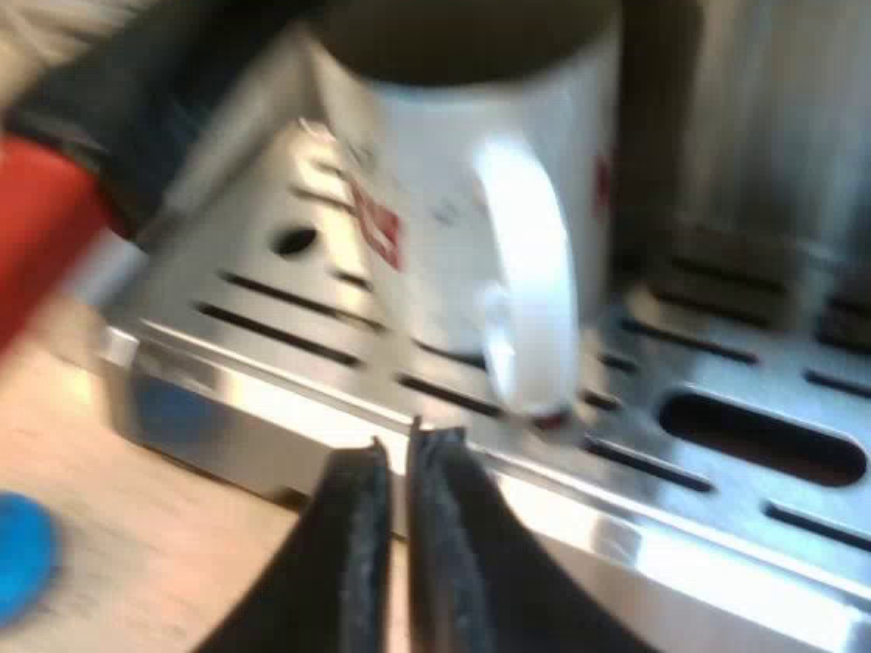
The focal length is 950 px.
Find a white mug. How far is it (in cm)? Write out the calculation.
Pixel: (468, 61)
Opposite edges: (349, 168), (608, 182)
Apparent span = √((608 − 349)² + (182 − 168)²) = 259 px
Actual span ≈ 7.4 cm
Depth = focal length × actual span ÷ apparent span = 950 × 7.4 ÷ 259 = 27.1 cm
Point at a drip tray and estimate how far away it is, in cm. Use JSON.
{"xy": [696, 490], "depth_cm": 26.3}
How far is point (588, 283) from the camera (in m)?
0.295
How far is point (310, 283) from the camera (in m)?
0.332
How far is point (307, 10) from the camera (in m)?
0.224
